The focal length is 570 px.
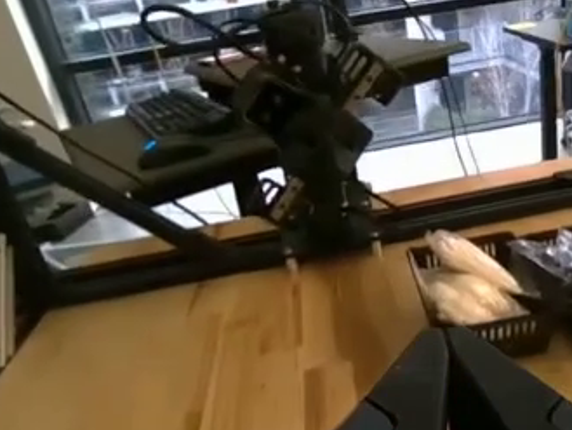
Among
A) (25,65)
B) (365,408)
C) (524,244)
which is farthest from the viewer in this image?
(25,65)

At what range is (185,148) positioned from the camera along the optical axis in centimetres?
102.2

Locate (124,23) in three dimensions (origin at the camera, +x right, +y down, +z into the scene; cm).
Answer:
(-88.1, -107.3, 349.7)

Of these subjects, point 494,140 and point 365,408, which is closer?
point 365,408

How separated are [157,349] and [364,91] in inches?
13.26

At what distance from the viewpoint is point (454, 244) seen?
49.9cm

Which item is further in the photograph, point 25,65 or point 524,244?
point 25,65

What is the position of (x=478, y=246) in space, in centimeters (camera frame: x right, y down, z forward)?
(19.9, 3.2, 55.9)

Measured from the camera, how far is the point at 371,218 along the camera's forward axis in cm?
71.2

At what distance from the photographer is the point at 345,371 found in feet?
1.644

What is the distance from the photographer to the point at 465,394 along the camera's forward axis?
0.256 ft

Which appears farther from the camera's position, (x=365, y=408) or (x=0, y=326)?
(x=0, y=326)

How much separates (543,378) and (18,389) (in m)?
0.501

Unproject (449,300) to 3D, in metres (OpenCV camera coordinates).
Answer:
(0.137, 0.071, 0.456)

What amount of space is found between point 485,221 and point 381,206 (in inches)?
6.07

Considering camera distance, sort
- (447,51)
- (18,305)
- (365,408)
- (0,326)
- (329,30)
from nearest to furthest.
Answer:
(365,408) < (329,30) < (0,326) < (18,305) < (447,51)

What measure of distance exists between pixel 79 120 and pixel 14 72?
0.476 metres

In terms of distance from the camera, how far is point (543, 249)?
1.648 feet

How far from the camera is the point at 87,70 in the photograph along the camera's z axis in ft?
11.815

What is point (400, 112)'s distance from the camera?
139.98 inches

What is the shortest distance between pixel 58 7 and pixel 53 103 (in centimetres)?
53.5

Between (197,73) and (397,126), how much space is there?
232.2cm

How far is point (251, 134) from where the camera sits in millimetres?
1080
